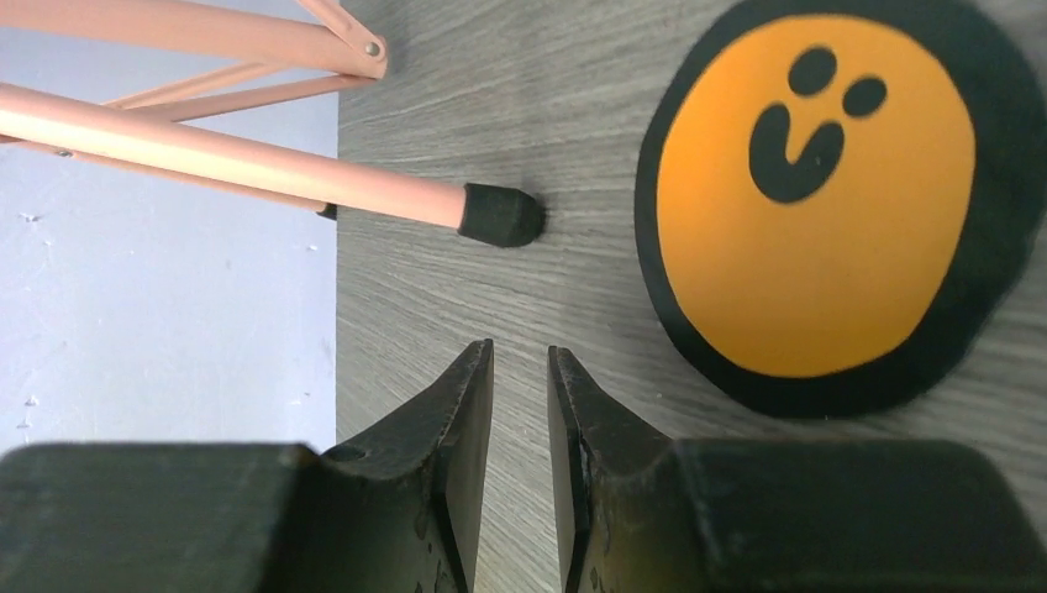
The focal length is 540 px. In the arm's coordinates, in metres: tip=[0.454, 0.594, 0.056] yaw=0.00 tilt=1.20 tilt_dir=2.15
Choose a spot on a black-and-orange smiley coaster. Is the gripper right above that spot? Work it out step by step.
Black-and-orange smiley coaster: pixel (841, 176)
Going straight down, the gripper lands at: (586, 354)
Offset right in the image: about 0.075 m
Offset up in the image: about 0.040 m
Image right, in the arm's axes = (cos(yaw), sin(yaw)) = (cos(0.00), sin(0.00)) = (1.000, 0.000)
Image up, in the arm's axes = (-sin(yaw), cos(yaw)) = (0.000, 1.000)
Move = offset right * image right + offset up * image up = 0.075 * (1.000, 0.000) + 0.040 * (0.000, 1.000) = (0.075, 0.040) m
New position = tip + move = (0.454, 0.594) + (0.075, 0.040) = (0.529, 0.634) m
Length of the move = sqrt(0.075^2 + 0.040^2) = 0.085 m
Lined up (within 0.02 m)? 0.085 >= 0.02, so no
